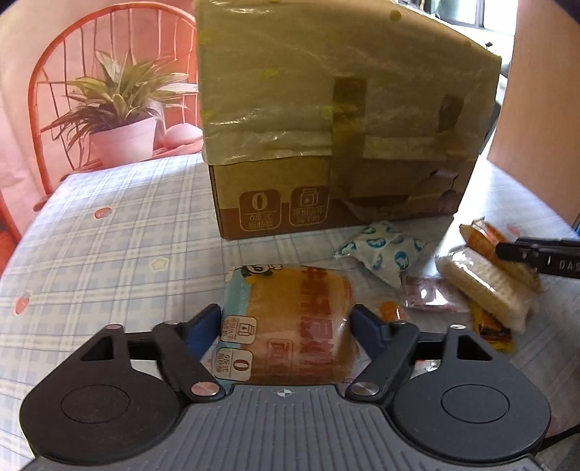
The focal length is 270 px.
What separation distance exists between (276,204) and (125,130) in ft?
1.307

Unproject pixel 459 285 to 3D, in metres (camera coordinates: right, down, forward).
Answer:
(0.154, 0.036, 0.201)

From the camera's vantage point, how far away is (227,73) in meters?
0.153

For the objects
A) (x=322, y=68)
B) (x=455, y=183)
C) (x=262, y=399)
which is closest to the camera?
(x=262, y=399)

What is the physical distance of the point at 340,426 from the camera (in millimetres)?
47

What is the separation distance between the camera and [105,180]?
1.182 ft

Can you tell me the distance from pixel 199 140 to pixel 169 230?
0.339m

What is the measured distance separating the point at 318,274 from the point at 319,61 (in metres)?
0.145

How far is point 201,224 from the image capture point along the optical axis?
0.905 feet

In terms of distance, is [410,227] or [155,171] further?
[155,171]

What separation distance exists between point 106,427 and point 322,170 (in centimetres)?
21.9

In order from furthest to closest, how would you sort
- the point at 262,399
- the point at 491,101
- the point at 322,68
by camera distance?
the point at 491,101 > the point at 322,68 > the point at 262,399

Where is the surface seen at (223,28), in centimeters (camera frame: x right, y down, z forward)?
(-4.0, -14.0, 13.0)

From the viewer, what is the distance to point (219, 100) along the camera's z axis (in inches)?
6.54

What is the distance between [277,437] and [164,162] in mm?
444

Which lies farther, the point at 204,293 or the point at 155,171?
the point at 155,171

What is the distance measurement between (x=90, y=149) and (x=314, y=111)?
0.470 metres

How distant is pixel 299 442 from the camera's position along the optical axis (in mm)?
43

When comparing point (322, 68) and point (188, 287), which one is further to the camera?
point (188, 287)

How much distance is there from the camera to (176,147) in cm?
50.9

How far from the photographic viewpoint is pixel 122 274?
0.218m

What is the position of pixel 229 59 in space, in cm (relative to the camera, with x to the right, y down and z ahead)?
(-3.7, -12.3, 14.7)

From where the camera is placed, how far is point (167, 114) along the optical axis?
455 mm
